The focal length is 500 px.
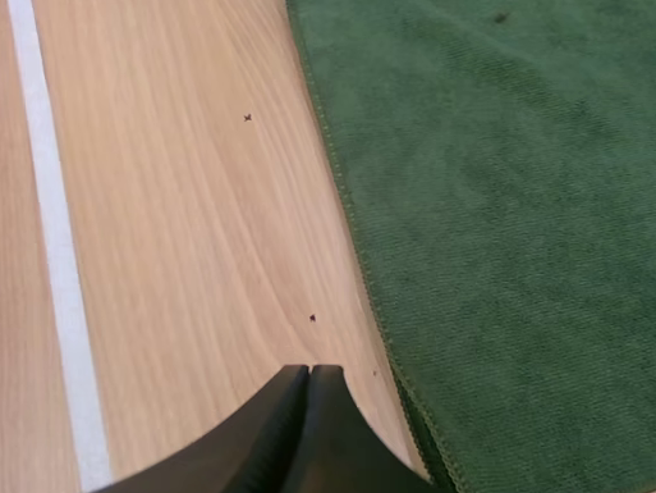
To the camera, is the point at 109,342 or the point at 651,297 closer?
the point at 109,342

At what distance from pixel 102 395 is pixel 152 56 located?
18.7 centimetres

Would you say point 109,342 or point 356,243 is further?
point 356,243

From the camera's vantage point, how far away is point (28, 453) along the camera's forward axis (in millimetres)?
209

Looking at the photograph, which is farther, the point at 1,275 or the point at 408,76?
the point at 408,76

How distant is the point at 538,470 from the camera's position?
0.223 metres

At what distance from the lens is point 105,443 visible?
0.213m

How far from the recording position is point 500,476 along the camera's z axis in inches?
8.67

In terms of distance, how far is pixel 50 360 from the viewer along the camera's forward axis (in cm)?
22.4

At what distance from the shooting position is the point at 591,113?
12.28 inches

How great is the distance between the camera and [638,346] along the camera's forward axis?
251mm

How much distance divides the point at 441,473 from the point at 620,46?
0.315m

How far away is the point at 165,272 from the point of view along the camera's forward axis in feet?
0.801

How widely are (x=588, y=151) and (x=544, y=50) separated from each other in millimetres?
82

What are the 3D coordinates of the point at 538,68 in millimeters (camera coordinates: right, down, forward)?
(140, -118, 322)

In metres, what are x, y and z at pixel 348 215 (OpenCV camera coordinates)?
(0.011, -0.016, 0.264)

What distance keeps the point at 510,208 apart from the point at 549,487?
5.75 inches

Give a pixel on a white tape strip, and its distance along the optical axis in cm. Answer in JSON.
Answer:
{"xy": [54, 240], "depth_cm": 24.6}
